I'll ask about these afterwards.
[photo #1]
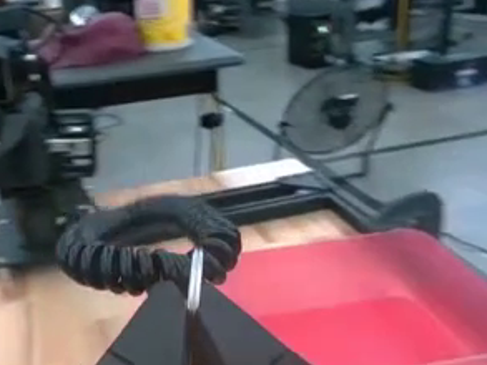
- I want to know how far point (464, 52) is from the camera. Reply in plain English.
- It's 455.1 cm away.
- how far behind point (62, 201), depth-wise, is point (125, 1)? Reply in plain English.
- 44.1 cm more distance.
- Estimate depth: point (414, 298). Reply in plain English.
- Close to 54.0 cm.
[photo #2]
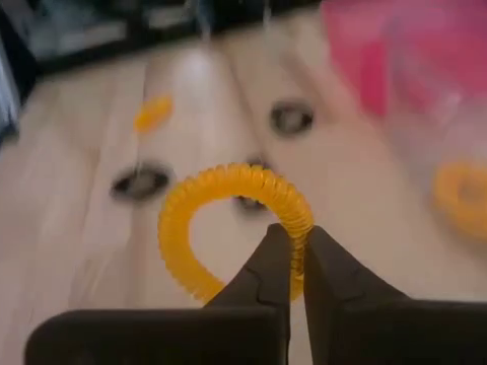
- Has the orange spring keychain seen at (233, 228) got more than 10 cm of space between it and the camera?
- yes
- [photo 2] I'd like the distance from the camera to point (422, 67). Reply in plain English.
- I'd say 30.2 cm.
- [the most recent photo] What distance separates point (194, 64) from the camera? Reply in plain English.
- Roughly 50.4 cm.
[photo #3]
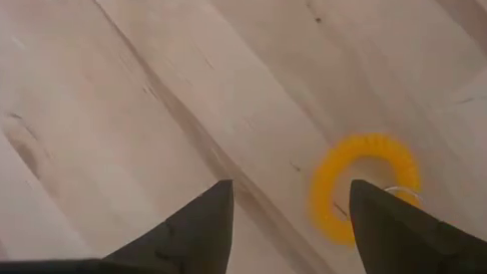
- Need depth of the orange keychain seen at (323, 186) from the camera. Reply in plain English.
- 16.6 cm or so.
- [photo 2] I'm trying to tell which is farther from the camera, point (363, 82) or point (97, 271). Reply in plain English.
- Point (363, 82) lies farther out.
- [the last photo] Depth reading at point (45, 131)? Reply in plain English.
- About 19.8 cm from the camera.
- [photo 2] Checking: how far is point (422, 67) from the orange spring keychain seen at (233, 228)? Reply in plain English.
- roughly 23.3 cm
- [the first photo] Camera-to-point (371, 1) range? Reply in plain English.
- Around 484.4 cm.
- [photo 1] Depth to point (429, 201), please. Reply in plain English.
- 65.5 cm or so.
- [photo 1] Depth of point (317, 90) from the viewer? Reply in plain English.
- The camera is 284.9 cm from point (317, 90).
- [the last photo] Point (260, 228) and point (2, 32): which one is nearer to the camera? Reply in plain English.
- Point (260, 228) is the nearer one.
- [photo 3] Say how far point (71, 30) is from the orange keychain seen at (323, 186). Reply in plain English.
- My estimate is 16.7 cm.
